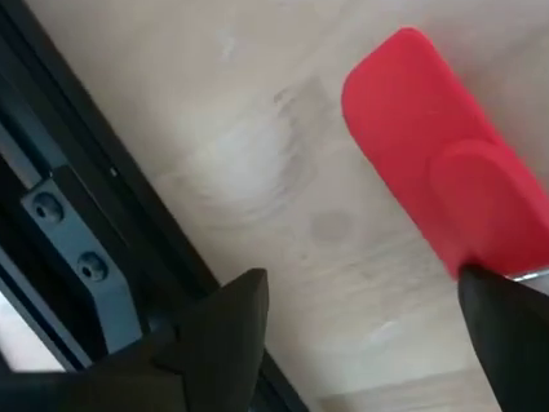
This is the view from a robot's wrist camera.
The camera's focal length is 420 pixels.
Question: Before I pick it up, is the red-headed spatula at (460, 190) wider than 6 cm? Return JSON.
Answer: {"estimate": false}

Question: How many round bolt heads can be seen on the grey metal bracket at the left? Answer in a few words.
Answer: Two bolt heads

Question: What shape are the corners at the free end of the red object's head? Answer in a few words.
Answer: Rounded

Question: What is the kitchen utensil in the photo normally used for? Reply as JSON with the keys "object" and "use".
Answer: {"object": "spatula", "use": "scraping, stirring and spreading food"}

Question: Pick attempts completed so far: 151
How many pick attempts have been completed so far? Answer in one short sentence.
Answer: So far, 151 pick attempts have been completed.

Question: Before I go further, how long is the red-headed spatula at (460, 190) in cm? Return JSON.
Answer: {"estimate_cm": 6.6}

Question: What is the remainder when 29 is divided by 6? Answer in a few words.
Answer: Five

